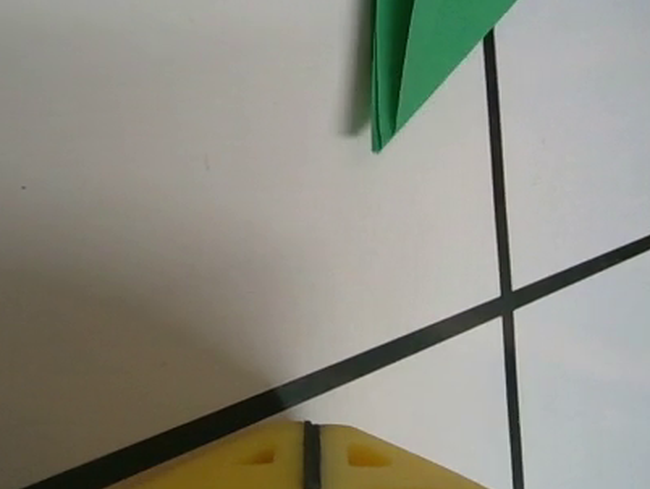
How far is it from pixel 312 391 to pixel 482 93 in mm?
64

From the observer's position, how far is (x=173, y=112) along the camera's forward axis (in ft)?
0.264

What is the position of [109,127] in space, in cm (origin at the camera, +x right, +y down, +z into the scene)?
(-2.6, -1.4, 7.5)

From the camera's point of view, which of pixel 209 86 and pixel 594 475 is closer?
pixel 209 86

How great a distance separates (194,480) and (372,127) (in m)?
0.058

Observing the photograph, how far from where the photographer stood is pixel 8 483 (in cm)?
7.1

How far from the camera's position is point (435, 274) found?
0.379 feet

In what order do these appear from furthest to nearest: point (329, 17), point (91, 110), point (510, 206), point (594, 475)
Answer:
1. point (594, 475)
2. point (510, 206)
3. point (329, 17)
4. point (91, 110)

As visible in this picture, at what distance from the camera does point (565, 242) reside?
0.469 feet

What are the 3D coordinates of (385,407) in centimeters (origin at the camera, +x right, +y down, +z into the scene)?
(1.0, 2.7, 10.9)

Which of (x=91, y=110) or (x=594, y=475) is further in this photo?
(x=594, y=475)

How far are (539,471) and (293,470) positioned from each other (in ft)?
0.279

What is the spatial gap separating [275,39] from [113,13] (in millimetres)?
24

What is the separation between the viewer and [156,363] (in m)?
0.082

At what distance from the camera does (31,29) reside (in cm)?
6.9

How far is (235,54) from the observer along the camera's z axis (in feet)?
0.282

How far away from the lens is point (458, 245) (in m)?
0.119

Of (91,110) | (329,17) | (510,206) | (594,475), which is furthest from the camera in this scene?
(594,475)

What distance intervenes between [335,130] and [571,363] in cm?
8.6

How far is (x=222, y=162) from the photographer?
0.086 meters

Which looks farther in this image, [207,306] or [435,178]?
[435,178]

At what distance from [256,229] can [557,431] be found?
94 mm

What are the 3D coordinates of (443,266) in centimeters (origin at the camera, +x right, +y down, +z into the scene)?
(2.1, 0.4, 11.7)
